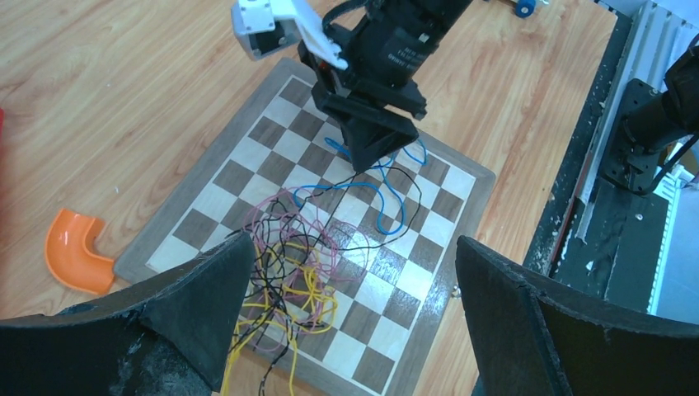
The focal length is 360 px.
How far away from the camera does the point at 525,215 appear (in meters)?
0.43

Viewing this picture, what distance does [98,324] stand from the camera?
0.06 metres

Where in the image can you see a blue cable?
[402, 209]

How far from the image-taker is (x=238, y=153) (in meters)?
0.36

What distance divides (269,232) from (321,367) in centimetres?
13.1

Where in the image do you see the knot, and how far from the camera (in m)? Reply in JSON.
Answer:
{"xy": [288, 272], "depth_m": 0.334}

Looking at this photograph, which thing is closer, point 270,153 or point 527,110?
point 270,153

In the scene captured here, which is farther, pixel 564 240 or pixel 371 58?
pixel 564 240

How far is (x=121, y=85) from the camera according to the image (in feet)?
1.28

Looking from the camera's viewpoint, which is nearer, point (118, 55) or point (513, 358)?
point (513, 358)

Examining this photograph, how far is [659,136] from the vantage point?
0.46 m

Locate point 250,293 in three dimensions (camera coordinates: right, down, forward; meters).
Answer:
(-0.095, 0.083, 0.321)

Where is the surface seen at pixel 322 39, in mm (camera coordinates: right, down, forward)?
(-24, -116, 255)

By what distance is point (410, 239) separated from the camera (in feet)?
1.21

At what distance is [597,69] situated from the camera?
0.55 meters

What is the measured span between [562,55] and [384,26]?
0.43 m

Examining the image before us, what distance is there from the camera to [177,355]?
8.6 centimetres

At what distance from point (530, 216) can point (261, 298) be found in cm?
32.8

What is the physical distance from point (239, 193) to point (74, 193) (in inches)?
6.33
